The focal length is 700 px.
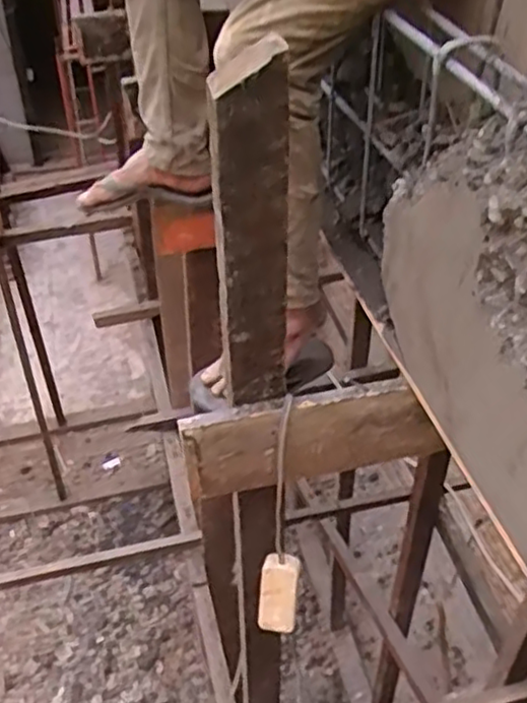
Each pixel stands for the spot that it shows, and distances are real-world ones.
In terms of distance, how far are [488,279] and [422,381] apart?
0.222 m

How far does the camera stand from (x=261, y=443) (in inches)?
35.50

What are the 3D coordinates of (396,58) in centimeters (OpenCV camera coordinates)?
(20.4, -44.8, 105.2)

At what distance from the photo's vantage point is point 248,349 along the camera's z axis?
81.7 cm

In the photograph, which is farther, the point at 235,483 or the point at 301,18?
the point at 235,483

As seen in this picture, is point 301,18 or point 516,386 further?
point 301,18

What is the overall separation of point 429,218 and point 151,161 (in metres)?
0.590

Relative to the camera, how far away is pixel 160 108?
111.1cm

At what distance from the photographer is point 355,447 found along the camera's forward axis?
944 millimetres

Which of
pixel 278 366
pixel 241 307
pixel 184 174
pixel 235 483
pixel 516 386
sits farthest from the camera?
pixel 184 174

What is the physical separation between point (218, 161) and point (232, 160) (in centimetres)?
1.2

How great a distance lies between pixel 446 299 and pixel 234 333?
9.34 inches

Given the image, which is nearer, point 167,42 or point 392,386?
point 392,386

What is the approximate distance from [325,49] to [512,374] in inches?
17.73

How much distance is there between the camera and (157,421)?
2379mm

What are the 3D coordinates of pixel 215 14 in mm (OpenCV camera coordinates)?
(-74, -520, 1060)

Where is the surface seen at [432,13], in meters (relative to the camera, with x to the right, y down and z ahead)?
(0.215, -0.430, 0.874)

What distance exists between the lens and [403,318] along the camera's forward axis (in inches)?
34.60

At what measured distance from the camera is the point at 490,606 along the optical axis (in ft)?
6.638

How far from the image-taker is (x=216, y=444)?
2.923 feet

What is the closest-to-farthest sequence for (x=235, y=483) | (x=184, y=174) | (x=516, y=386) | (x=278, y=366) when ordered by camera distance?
(x=516, y=386)
(x=278, y=366)
(x=235, y=483)
(x=184, y=174)

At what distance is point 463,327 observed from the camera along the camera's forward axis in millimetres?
731

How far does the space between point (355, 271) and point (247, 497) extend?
0.374 meters
